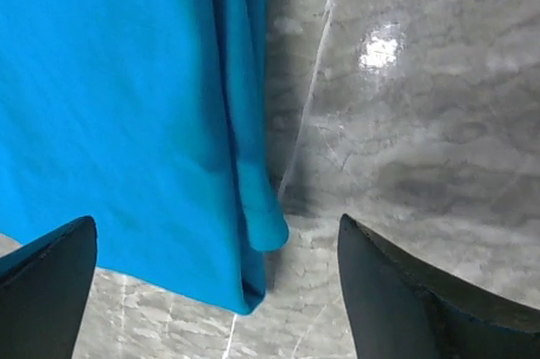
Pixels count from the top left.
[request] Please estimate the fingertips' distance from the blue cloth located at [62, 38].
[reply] ~3.3 inches
